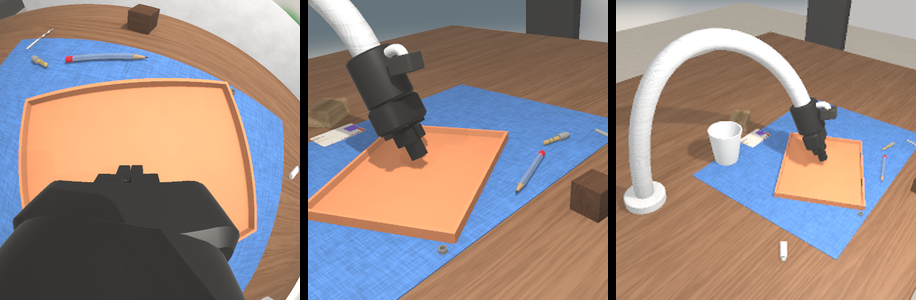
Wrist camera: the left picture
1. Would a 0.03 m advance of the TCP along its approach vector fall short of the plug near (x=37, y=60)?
Yes
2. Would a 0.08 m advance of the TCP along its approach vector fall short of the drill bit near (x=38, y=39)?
Yes
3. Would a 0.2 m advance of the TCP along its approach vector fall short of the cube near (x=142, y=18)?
No
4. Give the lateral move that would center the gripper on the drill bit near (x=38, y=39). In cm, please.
18.8 left
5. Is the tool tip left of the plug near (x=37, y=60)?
No
